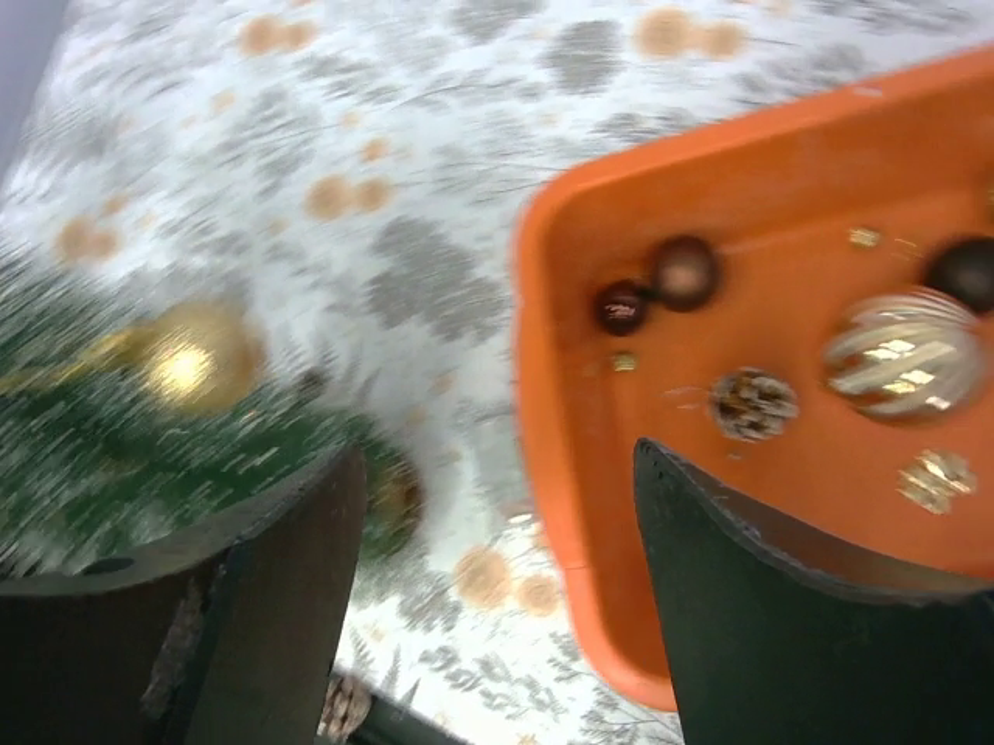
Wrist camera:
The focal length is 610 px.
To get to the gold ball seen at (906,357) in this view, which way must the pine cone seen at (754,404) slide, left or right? right
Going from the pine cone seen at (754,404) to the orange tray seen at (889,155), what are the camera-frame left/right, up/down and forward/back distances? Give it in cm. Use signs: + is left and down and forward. -6.6, -13.7, -2.1
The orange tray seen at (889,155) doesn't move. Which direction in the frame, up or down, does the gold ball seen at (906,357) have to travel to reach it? up
